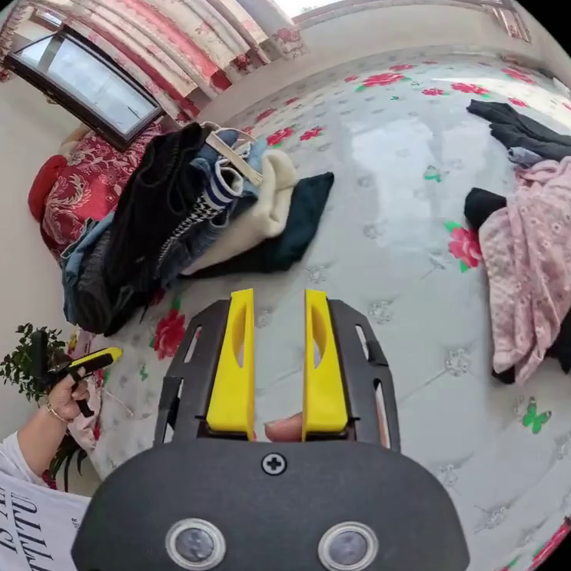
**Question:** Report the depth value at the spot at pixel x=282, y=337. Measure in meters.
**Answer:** From the lens, the spot at pixel x=282, y=337 is about 0.481 meters away.

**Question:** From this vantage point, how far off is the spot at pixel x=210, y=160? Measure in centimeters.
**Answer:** From the viewpoint of this photo, the spot at pixel x=210, y=160 is 39.7 centimeters away.

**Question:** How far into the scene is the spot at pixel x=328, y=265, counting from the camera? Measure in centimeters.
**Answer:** The spot at pixel x=328, y=265 lies at roughly 51.2 centimeters from the camera.

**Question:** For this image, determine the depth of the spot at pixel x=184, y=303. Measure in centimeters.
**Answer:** The estimated depth of the spot at pixel x=184, y=303 from the camera is 73.9 centimeters.

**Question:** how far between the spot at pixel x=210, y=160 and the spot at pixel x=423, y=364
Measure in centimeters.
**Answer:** The spot at pixel x=210, y=160 and the spot at pixel x=423, y=364 sit about 57.2 centimeters from each other.

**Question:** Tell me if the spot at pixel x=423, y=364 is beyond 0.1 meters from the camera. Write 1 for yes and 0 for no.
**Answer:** 1

